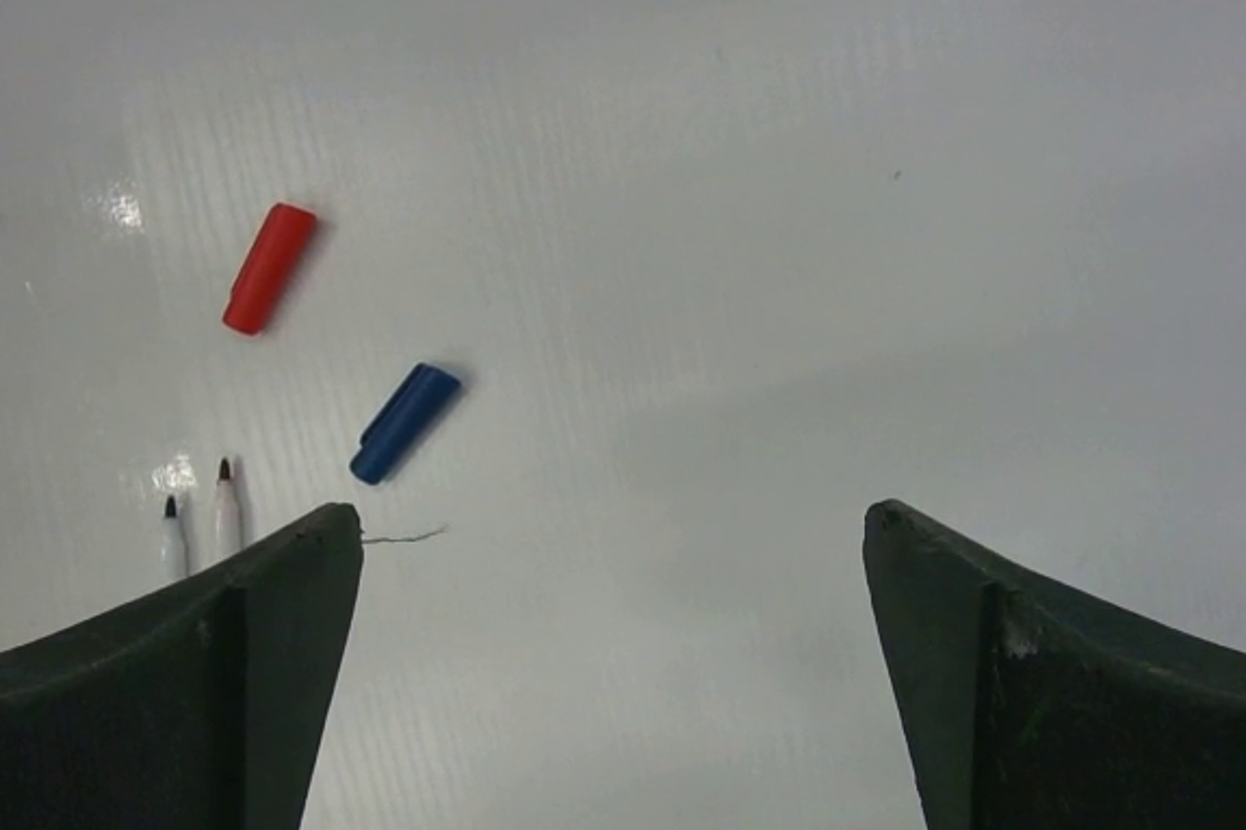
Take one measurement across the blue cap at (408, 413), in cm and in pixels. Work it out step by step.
Actual span ~ 4.0 cm
Edge pixels: (360, 475), (442, 371)
Apparent span = sqrt((442 - 360)**2 + (475 - 371)**2) = 132 px
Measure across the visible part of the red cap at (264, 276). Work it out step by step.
Actual span ~ 4.2 cm
Edge pixels: (237, 332), (300, 206)
Apparent span = sqrt((300 - 237)**2 + (332 - 206)**2) = 141 px
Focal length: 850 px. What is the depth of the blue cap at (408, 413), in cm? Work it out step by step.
Depth = focal length * actual span / apparent span = 850 * 4.0 / 132 = 25.8 cm
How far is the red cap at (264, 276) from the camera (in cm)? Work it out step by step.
Depth = focal length * actual span / apparent span = 850 * 4.2 / 141 = 25.3 cm
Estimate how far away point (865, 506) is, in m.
0.247
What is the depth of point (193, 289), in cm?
26.2
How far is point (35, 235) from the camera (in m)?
0.266
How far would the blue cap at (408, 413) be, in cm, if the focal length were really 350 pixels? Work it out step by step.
Depth = focal length * actual span / apparent span = 350 * 4.0 / 132 = 10.6 cm
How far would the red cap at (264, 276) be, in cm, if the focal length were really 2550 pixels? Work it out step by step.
Depth = focal length * actual span / apparent span = 2550 * 4.2 / 141 = 76.0 cm
